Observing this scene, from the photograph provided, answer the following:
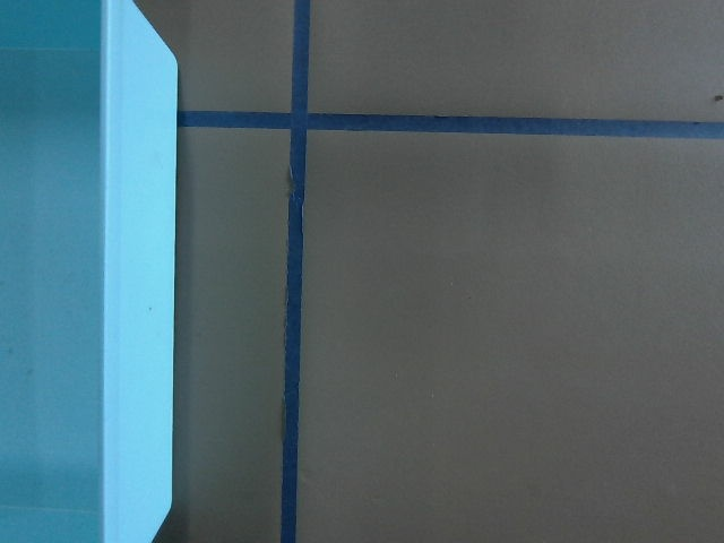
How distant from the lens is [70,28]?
30.9 cm

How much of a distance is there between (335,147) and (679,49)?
8.79 inches

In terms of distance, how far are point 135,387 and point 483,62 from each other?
277 millimetres

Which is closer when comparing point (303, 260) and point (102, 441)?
point (102, 441)

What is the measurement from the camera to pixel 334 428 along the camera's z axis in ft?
1.133

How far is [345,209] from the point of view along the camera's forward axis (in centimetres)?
33.6

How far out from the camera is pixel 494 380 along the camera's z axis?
34.1 centimetres

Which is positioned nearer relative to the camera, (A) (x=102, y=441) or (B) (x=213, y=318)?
(A) (x=102, y=441)

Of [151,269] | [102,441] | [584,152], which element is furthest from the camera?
[584,152]

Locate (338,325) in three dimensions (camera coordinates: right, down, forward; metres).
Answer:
(-0.016, 0.036, 0.341)

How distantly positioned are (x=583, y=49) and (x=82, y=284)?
0.353m

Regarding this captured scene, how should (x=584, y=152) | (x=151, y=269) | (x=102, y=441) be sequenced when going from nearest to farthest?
(x=102, y=441) → (x=151, y=269) → (x=584, y=152)

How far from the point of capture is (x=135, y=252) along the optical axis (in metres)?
0.263

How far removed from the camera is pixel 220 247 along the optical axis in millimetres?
339

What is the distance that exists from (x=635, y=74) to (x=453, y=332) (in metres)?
0.198

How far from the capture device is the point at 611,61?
326 millimetres

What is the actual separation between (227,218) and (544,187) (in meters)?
0.204

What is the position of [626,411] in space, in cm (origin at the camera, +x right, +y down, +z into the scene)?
(17.1, 9.2, 34.0)

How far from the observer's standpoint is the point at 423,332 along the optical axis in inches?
13.39

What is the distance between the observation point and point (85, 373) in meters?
0.344

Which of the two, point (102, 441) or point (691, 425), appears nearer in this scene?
point (102, 441)

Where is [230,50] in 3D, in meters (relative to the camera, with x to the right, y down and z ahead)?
(-0.084, -0.139, 0.331)

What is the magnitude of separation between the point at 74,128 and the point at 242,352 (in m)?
0.179
